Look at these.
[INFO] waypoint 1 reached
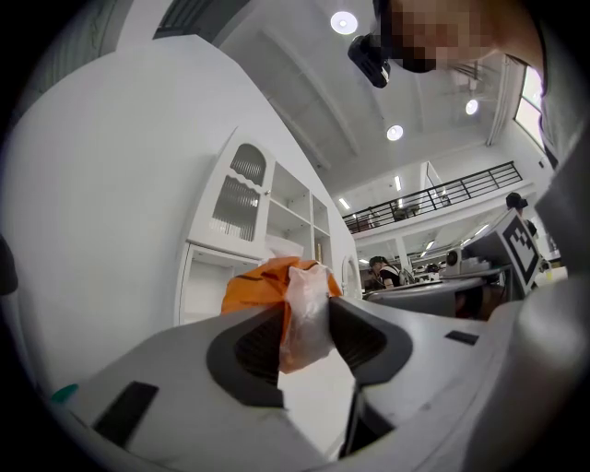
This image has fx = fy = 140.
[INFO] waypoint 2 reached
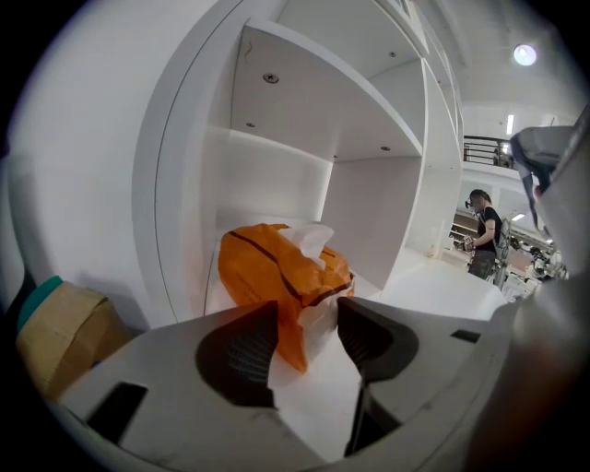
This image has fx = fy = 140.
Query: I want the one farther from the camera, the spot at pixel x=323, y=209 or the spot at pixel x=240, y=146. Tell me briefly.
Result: I think the spot at pixel x=323, y=209.
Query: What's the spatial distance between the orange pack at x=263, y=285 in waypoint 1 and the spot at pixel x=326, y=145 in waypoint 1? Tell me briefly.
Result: Roughly 15.1 ft in a straight line.
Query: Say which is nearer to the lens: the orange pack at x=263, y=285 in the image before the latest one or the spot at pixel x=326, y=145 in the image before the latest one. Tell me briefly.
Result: The orange pack at x=263, y=285 in the image before the latest one is closest.
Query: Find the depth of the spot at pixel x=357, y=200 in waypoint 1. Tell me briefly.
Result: About 15.6 ft.
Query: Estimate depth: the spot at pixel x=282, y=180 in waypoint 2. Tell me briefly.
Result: Estimated at 1.0 ft.
